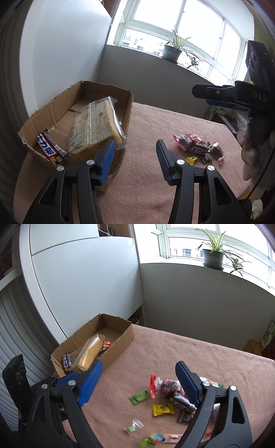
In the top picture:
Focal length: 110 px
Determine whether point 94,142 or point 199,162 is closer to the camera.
point 94,142
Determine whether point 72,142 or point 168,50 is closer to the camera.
point 72,142
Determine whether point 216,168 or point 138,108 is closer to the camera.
point 216,168
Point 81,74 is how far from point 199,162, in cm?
53.3
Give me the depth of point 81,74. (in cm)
39.8
